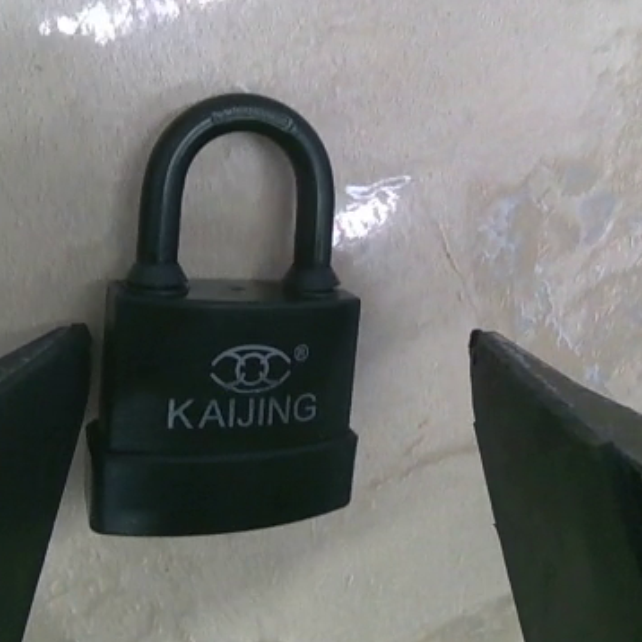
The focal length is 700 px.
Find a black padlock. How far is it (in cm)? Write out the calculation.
Pixel: (221, 433)
Endpoints: (219, 531), (231, 94)
Apparent span = √((231 - 219)² + (531 - 94)²) = 437 px
Physical span ≈ 9.0 cm
Depth = focal length × physical span / apparent span = 700 × 9.0 / 437 = 14.4 cm
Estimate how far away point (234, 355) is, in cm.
14.1
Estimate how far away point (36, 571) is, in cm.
11.9
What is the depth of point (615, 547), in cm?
7.7
